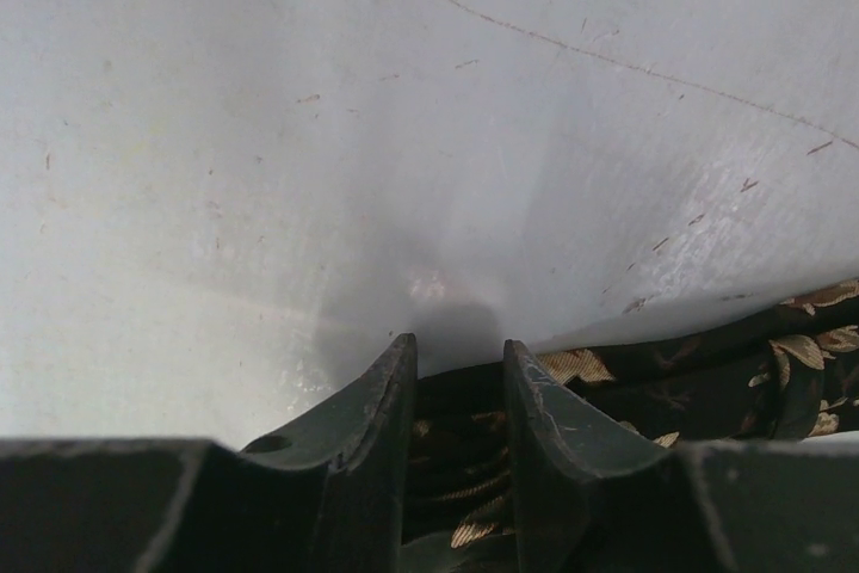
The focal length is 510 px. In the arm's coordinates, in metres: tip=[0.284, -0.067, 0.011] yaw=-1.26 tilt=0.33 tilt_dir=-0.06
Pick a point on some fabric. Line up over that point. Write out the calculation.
Fabric: pixel (844, 361)
Going straight down, the gripper lands at: (456, 338)
Gap right in the picture ≈ 0.122 m
Gap up in the picture ≈ -0.011 m
Picture right, in the arm's axes = (cos(yaw), sin(yaw)) = (cos(-1.26), sin(-1.26)) = (0.306, -0.952)
Picture up, in the arm's axes = (-sin(yaw), cos(yaw)) = (0.952, 0.306)
Move = gap right × picture right + gap up × picture up = 0.122 × (0.306, -0.952) + (-0.011) × (0.952, 0.306) = (0.027, -0.120) m
Goal = tip + move = (0.284, -0.067) + (0.027, -0.120) = (0.311, -0.187) m
Length of the move = √(0.027² + (-0.120)²) = 0.123 m
Lined up before moving (within 0.02 m)? 0.123 ≥ 0.02, so no
